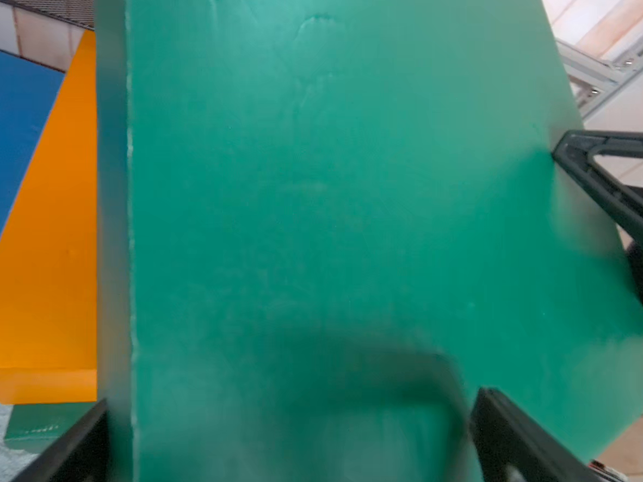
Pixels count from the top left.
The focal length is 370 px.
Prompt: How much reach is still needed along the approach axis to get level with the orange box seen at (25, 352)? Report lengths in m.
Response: 0.096 m

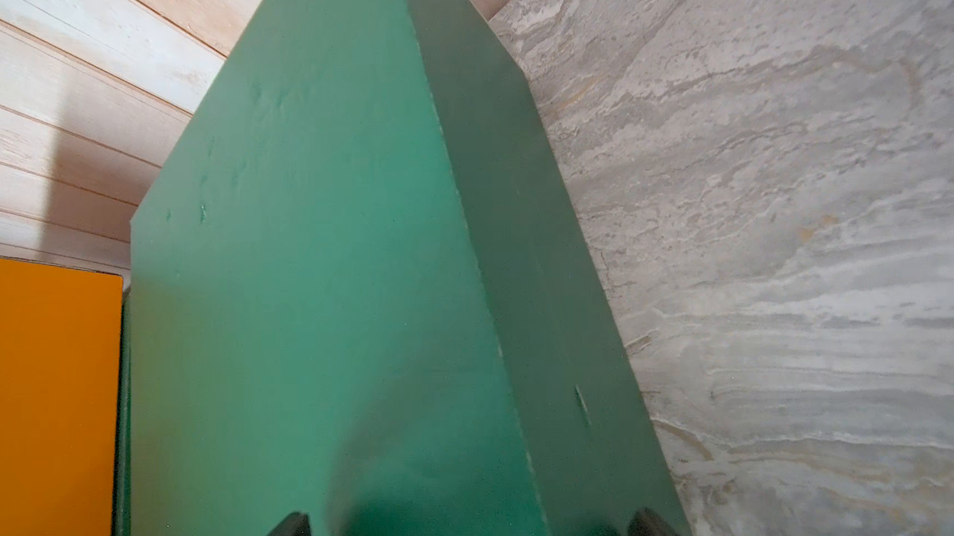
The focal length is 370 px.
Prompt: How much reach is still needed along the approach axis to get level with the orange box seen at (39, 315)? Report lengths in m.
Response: 0.152 m

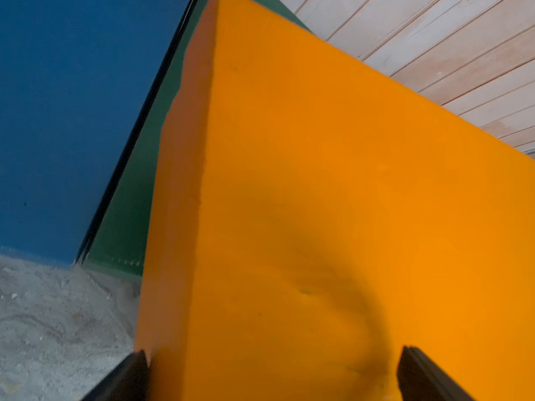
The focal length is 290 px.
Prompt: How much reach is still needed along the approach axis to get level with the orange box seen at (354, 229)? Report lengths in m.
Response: 0.022 m

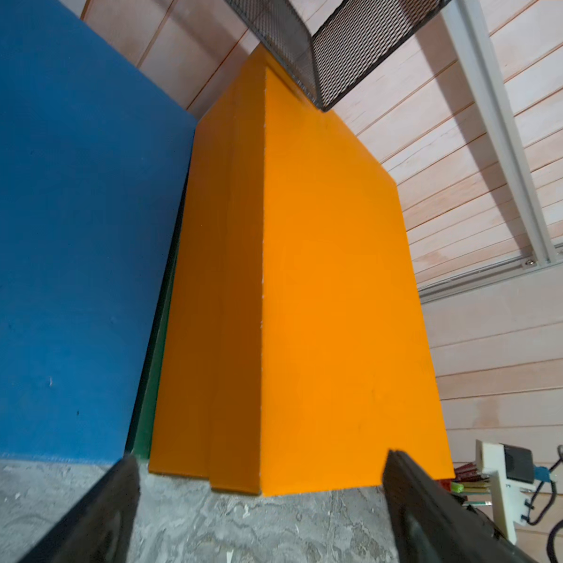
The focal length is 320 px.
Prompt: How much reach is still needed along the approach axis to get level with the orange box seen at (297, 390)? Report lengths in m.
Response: 0.071 m

